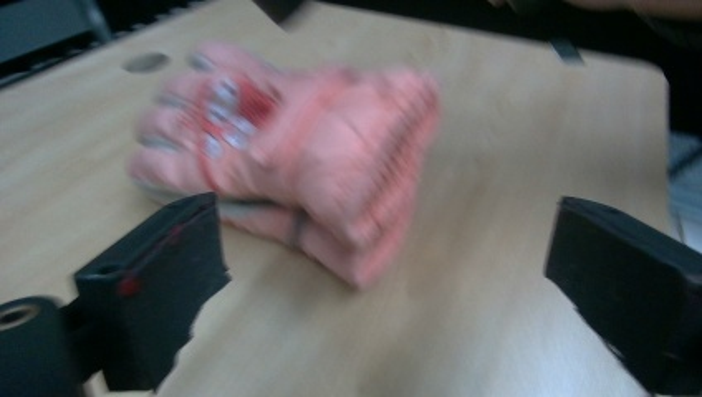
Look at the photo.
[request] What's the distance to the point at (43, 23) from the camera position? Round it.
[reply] 130 centimetres
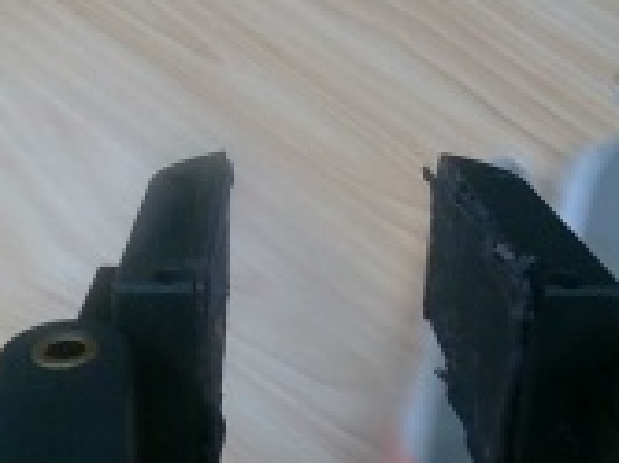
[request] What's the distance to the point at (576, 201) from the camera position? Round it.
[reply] 24 centimetres
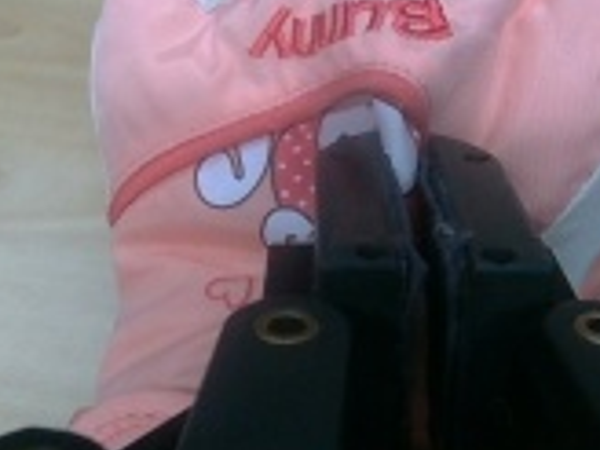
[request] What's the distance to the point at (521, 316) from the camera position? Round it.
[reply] 8 centimetres
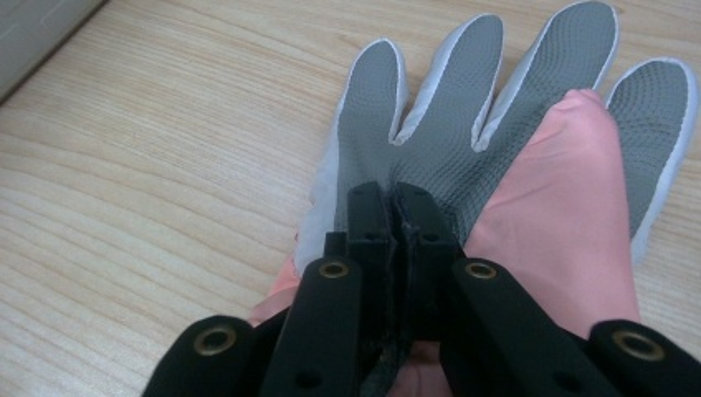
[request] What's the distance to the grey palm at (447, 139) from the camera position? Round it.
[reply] 13 centimetres
